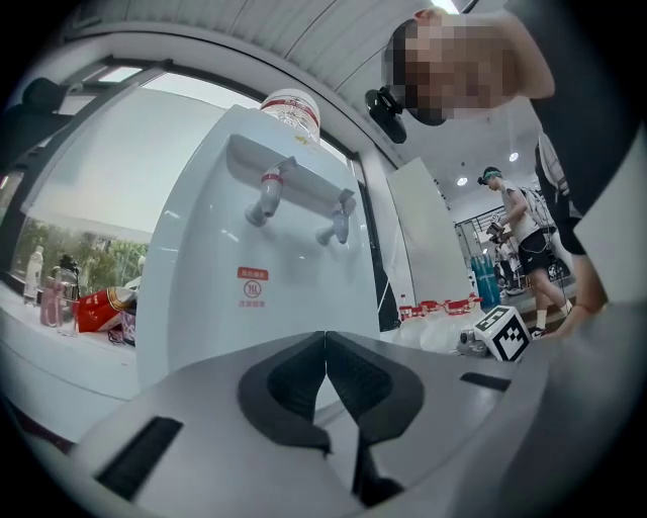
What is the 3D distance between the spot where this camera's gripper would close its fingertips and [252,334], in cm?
9.1

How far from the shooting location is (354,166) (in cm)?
188.7

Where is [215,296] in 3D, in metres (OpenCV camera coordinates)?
(-0.105, 0.038, 0.126)

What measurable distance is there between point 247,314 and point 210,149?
0.614 ft

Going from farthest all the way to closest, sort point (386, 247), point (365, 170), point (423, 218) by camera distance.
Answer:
point (365, 170), point (386, 247), point (423, 218)

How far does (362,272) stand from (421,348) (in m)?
0.545

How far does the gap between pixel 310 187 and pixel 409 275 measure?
49.15 inches

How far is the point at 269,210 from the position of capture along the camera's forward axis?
145mm

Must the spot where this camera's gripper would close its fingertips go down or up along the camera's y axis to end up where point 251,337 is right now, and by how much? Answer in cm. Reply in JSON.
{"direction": "down", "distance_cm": 2.9}

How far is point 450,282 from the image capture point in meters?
0.973

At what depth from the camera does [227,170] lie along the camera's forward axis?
0.521 feet

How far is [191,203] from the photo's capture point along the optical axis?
0.351 feet

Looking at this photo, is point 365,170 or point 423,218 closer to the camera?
point 423,218

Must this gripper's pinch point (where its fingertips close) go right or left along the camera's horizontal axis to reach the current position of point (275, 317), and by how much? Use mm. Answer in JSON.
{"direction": "left", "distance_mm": 64}

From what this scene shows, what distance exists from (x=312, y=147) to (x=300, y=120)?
20.1 cm

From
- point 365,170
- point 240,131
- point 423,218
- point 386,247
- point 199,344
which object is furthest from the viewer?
point 365,170

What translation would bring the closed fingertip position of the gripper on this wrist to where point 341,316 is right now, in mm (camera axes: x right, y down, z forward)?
(16, 35, 108)

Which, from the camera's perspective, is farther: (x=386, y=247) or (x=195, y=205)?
(x=386, y=247)

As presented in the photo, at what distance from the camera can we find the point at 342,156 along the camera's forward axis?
1815 millimetres

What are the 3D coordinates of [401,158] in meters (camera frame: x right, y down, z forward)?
(1.310, -1.694, 2.183)

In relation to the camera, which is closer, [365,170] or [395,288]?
[395,288]

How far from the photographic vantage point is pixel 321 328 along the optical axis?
19.3 cm

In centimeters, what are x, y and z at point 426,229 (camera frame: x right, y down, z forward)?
(87.4, -24.3, 117.2)

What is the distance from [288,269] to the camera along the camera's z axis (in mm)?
189

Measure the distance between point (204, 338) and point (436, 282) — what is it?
1.375 m

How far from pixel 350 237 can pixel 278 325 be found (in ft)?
0.639

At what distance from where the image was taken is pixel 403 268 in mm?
1254
